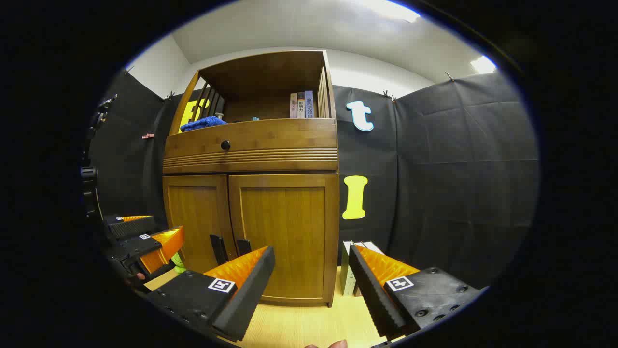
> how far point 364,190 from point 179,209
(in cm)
97.1 cm
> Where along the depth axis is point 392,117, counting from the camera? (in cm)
103.8 cm
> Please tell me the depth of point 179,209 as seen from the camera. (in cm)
34.6 cm
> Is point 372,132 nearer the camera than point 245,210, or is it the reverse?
point 245,210
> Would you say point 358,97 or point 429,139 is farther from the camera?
point 358,97
